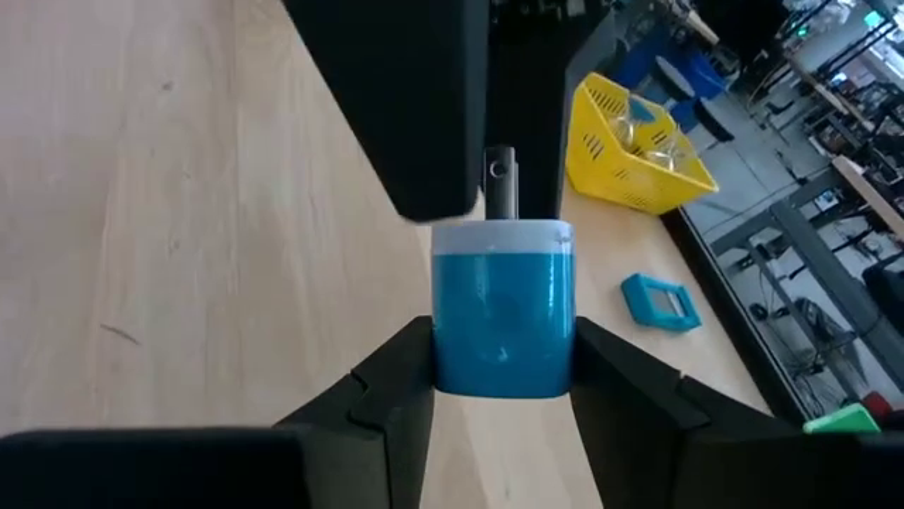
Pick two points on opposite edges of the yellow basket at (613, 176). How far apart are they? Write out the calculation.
Real span ≈ 9.1 cm
Edges: (627, 206), (656, 105)
Span in pixels = √((656 - 627)² + (206 - 105)²) = 105 px
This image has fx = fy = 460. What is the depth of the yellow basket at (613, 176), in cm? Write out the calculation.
Depth = focal length · real span / span in pixels = 460 · 9.1 / 105 = 39.9 cm
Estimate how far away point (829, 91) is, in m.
3.96
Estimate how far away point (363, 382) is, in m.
0.07
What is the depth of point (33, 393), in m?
0.13
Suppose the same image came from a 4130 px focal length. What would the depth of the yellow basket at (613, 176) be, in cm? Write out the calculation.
Depth = focal length · real span / span in pixels = 4130 · 9.1 / 105 = 357.9 cm
